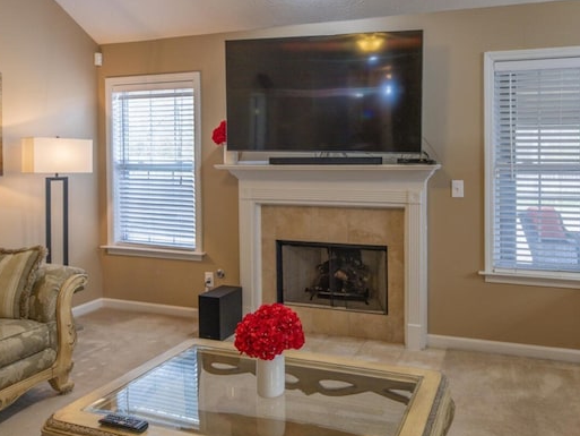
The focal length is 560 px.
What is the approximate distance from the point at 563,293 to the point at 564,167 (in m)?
0.83

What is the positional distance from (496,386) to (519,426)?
486 mm

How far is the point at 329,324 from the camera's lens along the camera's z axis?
4.30m

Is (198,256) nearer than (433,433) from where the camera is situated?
No

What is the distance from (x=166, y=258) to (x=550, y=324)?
9.91 ft

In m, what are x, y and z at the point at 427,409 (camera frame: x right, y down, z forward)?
(0.51, 0.71, 2.12)

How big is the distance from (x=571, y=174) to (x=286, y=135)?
1.94 meters

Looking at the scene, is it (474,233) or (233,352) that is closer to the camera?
(233,352)

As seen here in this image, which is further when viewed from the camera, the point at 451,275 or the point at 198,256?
the point at 198,256

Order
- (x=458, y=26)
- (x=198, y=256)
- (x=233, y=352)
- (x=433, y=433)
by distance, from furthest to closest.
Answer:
(x=198, y=256), (x=458, y=26), (x=233, y=352), (x=433, y=433)

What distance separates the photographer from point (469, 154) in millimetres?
3848

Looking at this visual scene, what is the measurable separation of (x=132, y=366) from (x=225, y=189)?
1.57 m

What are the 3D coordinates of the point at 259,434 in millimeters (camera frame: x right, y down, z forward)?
(-108, 763, 2011)

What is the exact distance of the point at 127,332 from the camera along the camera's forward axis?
4.38 metres

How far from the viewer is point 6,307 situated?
10.0 ft

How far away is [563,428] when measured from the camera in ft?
9.23

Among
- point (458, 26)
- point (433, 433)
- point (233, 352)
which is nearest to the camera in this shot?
point (433, 433)

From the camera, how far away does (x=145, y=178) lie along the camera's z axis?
4.89 meters

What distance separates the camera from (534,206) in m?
3.76

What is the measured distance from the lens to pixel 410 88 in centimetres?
373

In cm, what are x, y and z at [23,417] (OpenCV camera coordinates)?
(-140, 104, 298)

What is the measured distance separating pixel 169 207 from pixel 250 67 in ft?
4.77

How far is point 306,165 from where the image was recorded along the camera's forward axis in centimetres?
405
